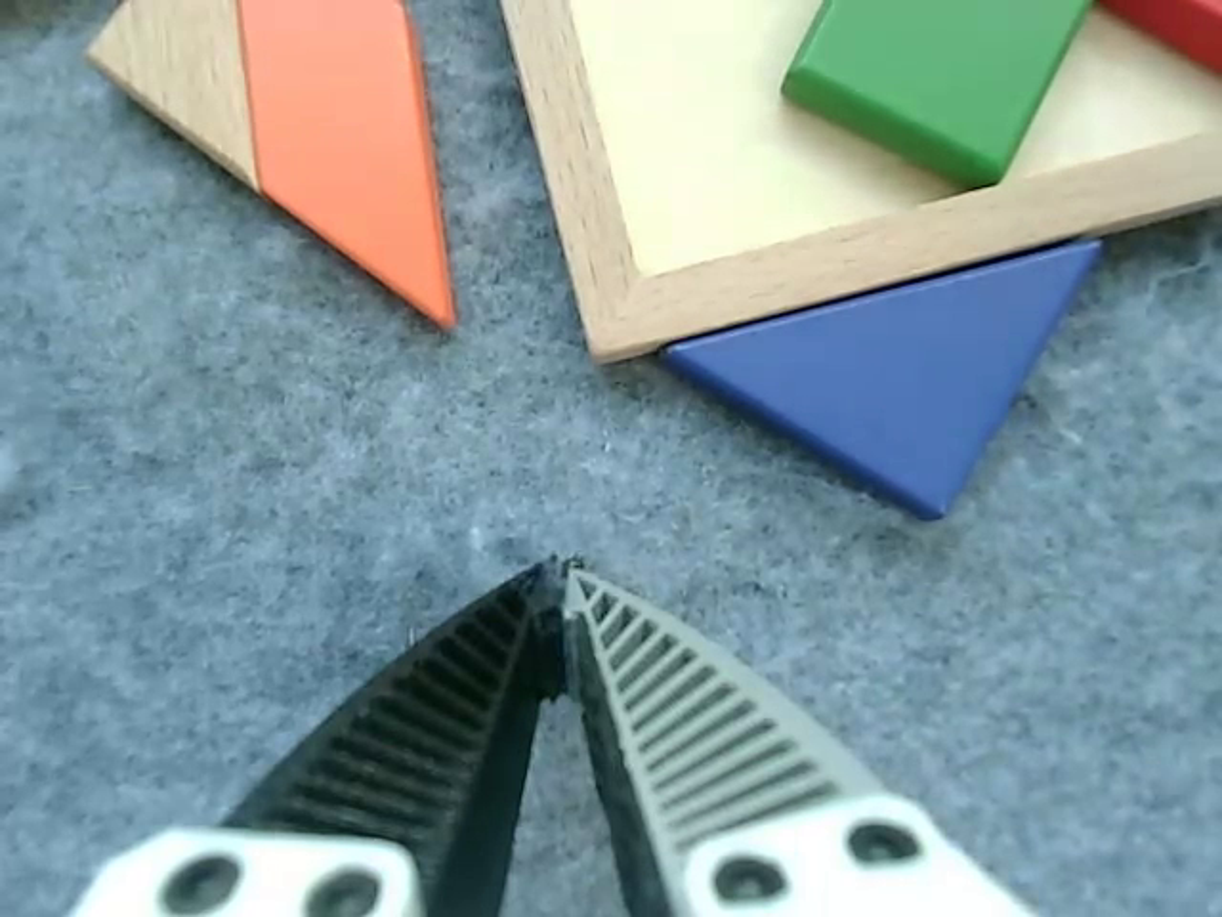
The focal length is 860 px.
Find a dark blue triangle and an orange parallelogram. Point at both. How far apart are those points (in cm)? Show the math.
Dark blue triangle: pixel (898, 383), depth ≈ 12.3 cm
Orange parallelogram: pixel (346, 161), depth ≈ 12.8 cm
Offset across the image ≈ 8.7 cm
Depth offset = 12.8 - 12.3 = 0.5 cm
Total distance = √(offset across the image² + depth offset²) = √(8.7² + 0.5²) = 8.7 cm
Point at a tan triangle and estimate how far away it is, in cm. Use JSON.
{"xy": [172, 52], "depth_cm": 12.9}
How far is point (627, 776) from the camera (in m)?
0.086
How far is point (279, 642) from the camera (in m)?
0.133
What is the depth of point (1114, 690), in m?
0.129
